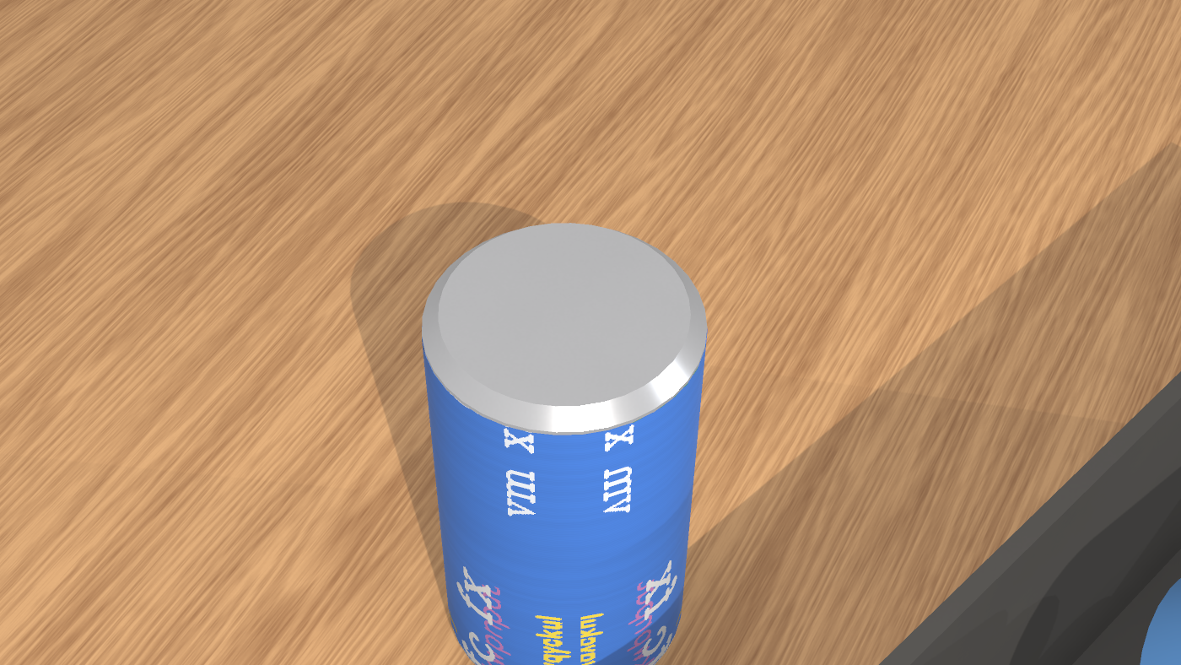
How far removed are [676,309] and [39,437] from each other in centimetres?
23.3

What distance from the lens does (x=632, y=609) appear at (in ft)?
1.356

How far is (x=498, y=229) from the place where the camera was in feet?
1.860

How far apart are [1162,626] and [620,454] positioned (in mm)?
119

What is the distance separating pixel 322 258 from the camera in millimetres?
556

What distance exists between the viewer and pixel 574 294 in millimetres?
376

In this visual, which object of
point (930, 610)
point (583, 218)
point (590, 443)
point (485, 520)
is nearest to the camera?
point (590, 443)

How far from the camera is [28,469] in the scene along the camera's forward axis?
1.618ft

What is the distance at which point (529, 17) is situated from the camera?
65.0cm

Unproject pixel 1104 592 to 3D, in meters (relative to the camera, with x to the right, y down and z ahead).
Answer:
(0.134, 0.067, 0.422)

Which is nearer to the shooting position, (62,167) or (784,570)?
(784,570)

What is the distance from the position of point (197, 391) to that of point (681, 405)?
20.7 cm

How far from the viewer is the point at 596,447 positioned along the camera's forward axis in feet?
1.176

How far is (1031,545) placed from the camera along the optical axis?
33.2 cm

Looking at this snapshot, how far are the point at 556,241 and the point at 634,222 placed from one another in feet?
0.605

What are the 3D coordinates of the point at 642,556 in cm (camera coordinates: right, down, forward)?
(1.3, 5.5, 39.8)

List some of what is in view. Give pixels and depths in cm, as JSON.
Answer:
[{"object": "can", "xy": [564, 443], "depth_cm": 35.6}]

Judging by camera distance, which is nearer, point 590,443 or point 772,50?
point 590,443
